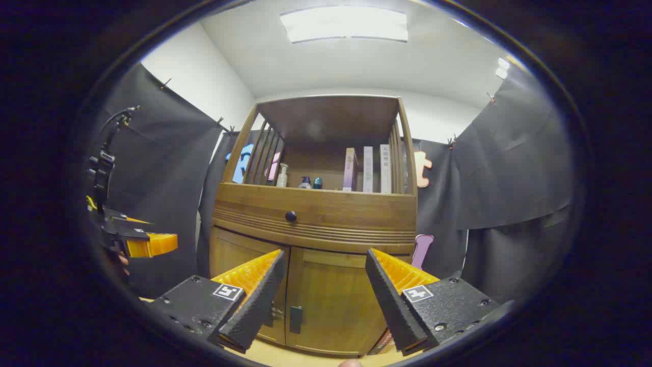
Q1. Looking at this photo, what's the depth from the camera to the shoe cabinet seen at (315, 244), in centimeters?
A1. 34.6 centimeters

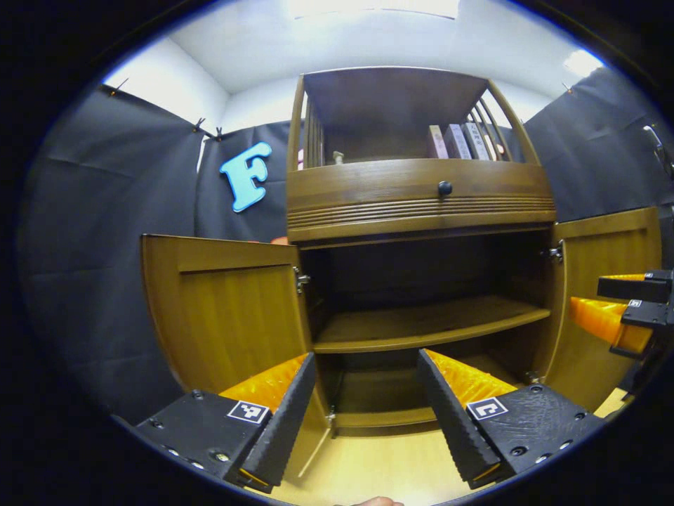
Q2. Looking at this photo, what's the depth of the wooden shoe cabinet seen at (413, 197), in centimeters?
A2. 33.9 centimeters

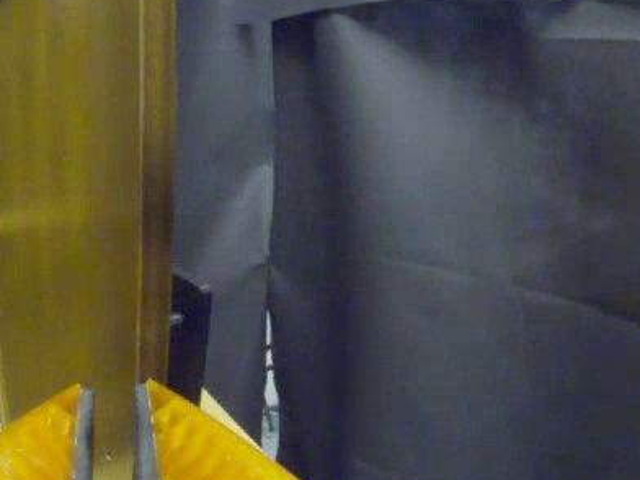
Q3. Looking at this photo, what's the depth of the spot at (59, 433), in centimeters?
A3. 10.4 centimeters

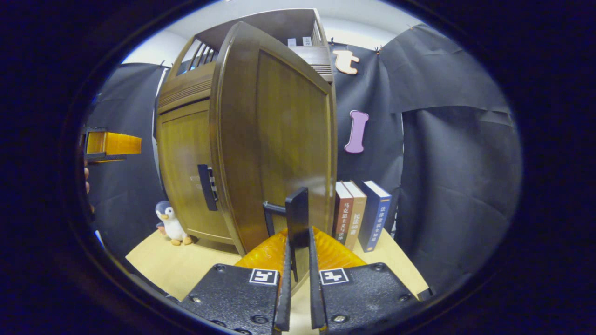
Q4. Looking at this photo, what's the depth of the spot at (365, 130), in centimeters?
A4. 40.0 centimeters

